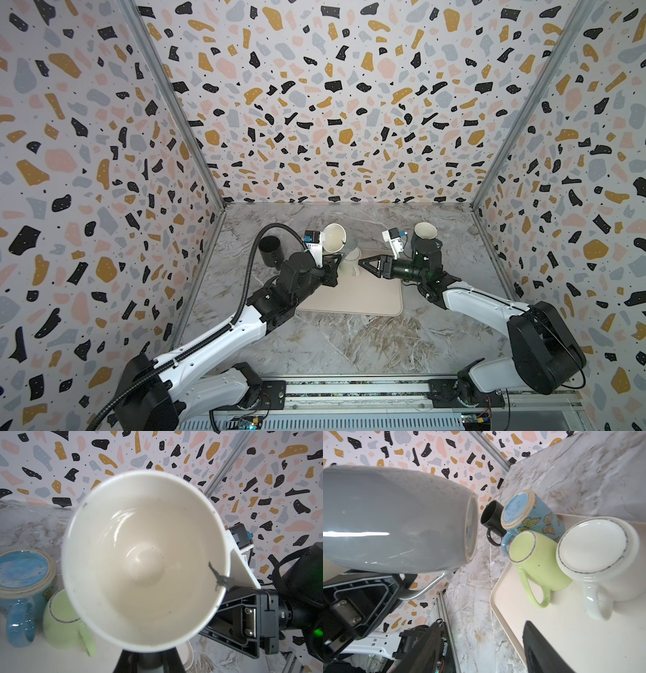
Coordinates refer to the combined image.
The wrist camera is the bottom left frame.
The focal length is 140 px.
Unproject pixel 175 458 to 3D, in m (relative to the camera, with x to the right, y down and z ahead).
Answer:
(0.052, -0.344, 0.554)

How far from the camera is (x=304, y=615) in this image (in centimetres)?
18.5

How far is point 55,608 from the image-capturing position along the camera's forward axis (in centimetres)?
18.5

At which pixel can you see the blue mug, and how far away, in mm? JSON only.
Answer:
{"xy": [19, 581], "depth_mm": 173}

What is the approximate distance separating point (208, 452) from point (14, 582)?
2.403 ft

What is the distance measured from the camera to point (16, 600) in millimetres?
167

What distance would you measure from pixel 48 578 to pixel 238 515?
756 mm

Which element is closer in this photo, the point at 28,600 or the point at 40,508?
the point at 28,600

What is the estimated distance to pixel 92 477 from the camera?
44.9 cm

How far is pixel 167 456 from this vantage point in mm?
533

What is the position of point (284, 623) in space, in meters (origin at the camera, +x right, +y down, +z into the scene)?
(0.155, 0.085, 0.181)

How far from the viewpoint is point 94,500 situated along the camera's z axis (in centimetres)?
6.5

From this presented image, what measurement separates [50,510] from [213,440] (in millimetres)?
653

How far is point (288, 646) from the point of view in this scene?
56.6cm

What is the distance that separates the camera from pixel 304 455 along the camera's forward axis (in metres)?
0.533

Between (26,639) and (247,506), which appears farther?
(247,506)

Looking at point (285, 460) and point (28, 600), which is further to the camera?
point (285, 460)

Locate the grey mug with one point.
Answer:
(145, 560)

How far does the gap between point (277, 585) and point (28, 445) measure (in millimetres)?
593
